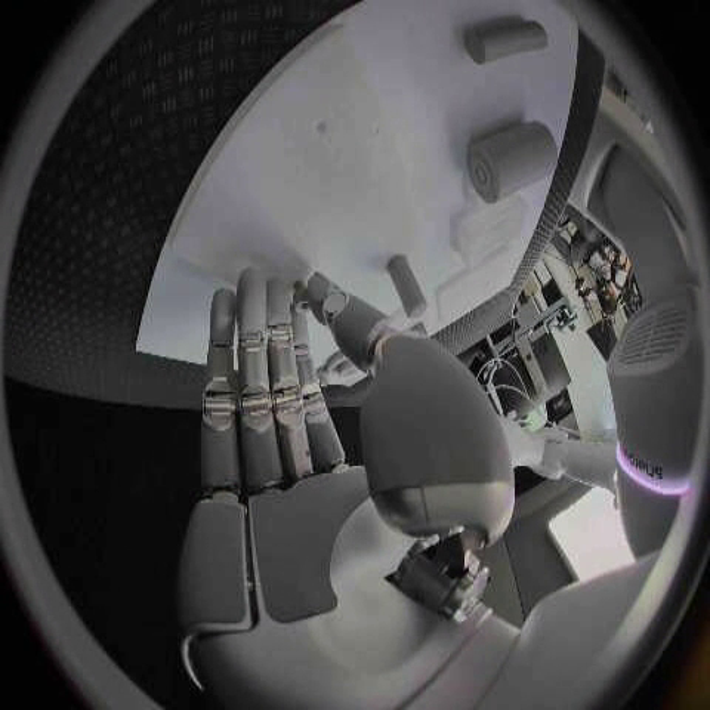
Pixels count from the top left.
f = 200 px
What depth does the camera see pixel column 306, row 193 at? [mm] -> I'd estimate 84 mm.
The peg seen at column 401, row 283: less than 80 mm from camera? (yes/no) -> No.
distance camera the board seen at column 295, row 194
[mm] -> The board seen at column 295, row 194 sits about 82 mm away.
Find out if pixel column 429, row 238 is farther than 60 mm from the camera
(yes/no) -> Yes.
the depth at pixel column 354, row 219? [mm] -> About 108 mm.
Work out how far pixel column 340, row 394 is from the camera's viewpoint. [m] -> 0.496 m, roughly.
